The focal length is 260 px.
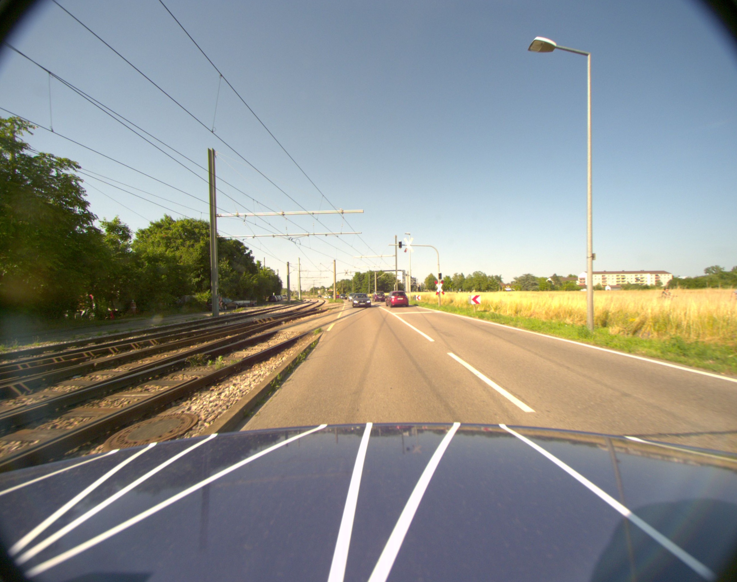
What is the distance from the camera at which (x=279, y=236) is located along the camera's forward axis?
18663 mm

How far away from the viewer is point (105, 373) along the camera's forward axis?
6039 millimetres

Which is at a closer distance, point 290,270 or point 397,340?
point 397,340

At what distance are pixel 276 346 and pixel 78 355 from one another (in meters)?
5.30

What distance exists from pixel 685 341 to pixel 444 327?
6.44 meters

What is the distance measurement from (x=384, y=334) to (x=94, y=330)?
16879 mm

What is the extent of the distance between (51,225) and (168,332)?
742 cm

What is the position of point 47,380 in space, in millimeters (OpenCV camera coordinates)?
(-6462, 1727, 5192)

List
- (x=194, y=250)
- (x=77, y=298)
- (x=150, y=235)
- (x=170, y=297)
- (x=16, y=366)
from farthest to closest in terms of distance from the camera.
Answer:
(x=150, y=235) → (x=194, y=250) → (x=170, y=297) → (x=77, y=298) → (x=16, y=366)

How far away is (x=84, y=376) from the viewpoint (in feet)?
18.6

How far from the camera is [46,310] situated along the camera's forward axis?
14209 mm

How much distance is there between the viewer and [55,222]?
12615 mm

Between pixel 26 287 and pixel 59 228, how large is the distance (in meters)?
3.16

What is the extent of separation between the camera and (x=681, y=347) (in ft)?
17.9

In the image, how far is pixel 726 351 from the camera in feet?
16.9

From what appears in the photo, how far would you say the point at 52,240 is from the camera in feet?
41.1

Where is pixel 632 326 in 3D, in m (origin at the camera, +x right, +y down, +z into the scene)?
(7.63, 0.93, 7.53)

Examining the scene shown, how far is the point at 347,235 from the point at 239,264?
28.6 metres

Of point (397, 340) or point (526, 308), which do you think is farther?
point (526, 308)

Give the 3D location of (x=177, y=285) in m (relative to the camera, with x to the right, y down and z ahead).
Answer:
(-19.30, -0.88, 25.93)

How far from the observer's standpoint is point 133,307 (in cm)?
2175

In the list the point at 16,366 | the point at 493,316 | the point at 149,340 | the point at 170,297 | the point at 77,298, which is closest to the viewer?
the point at 16,366

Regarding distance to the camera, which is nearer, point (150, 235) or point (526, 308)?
point (526, 308)
